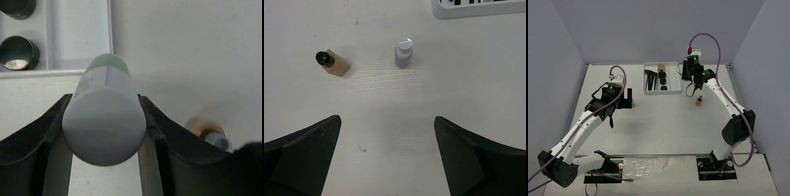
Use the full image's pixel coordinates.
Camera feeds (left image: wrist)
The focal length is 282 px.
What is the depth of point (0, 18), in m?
0.39
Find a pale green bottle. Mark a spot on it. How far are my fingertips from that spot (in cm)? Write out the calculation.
Where the fingertips would meet: at (104, 100), depth ≈ 14.9 cm
Pale green bottle: at (103, 130), depth ≈ 9.9 cm
Forward = object depth - fingertip depth = 9.9 - 14.9 = -5.0 cm
Right of the fingertips ≈ 0.0 cm
Down from the fingertips ≈ 0.4 cm
Total distance = √(forward² + right² + down²) = √((-5.0)² + 0.0² + 0.4²) = 5.0 cm
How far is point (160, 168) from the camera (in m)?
0.07
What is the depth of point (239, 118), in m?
0.36
